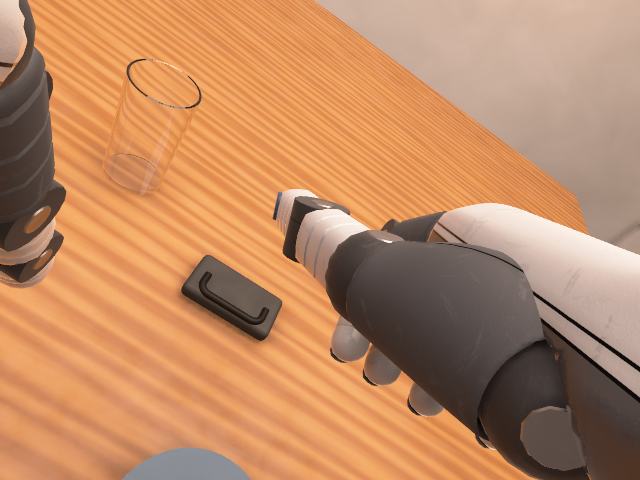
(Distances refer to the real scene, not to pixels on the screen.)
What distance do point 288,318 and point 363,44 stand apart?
0.945 metres

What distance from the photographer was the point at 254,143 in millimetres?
693

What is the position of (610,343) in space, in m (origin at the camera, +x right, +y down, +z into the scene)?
(0.051, 0.018, 0.081)

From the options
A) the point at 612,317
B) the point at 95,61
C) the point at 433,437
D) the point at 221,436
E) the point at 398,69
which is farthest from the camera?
the point at 398,69

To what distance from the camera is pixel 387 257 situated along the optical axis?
0.133 m

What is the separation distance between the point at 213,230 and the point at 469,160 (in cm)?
76.1

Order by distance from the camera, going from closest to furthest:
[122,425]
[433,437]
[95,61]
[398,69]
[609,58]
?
[122,425] → [433,437] → [95,61] → [398,69] → [609,58]

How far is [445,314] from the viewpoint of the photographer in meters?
0.108

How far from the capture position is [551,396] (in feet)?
0.289

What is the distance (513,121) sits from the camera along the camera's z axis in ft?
7.373

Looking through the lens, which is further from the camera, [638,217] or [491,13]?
[638,217]

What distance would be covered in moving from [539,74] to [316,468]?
2171mm

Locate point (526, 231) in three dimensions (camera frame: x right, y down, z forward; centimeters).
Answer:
(5.5, -0.2, 12.3)

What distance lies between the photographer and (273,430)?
1.402 ft

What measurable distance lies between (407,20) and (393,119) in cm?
133.0

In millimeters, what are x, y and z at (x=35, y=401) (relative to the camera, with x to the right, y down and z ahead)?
(-212, 120, 345)

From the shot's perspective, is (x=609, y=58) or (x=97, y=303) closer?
(x=97, y=303)

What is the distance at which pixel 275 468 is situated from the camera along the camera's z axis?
406 millimetres

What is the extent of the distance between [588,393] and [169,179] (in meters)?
0.537

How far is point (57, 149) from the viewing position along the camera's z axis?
19.60 inches

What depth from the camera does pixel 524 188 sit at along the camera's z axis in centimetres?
118.1

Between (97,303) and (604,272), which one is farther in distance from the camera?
(97,303)

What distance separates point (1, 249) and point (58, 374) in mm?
280
